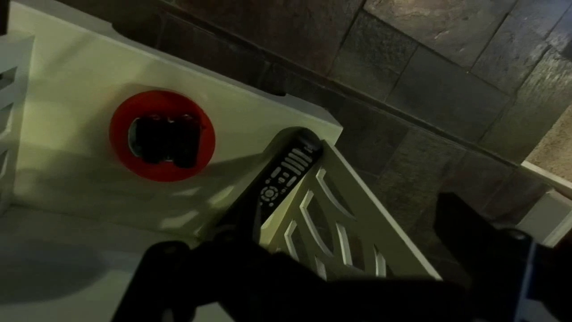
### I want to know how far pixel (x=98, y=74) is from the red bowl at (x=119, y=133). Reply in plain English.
~3 in

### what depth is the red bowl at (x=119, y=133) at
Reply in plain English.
Close to 15 in.

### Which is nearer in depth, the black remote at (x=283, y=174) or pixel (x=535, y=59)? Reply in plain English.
The black remote at (x=283, y=174) is closer.

